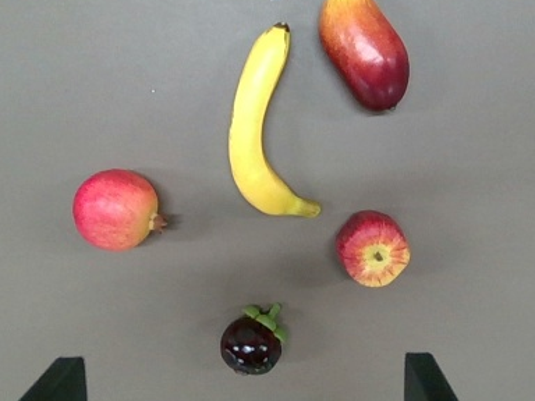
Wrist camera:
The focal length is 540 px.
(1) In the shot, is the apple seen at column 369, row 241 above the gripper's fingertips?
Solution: yes
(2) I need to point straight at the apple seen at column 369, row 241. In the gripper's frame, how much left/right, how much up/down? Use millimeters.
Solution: 89 mm to the right and 38 mm down
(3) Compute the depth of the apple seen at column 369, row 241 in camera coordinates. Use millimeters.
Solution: 494 mm
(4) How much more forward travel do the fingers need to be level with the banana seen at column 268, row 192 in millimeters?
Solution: 356 mm
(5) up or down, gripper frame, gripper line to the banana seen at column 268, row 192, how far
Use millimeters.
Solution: 3 mm up
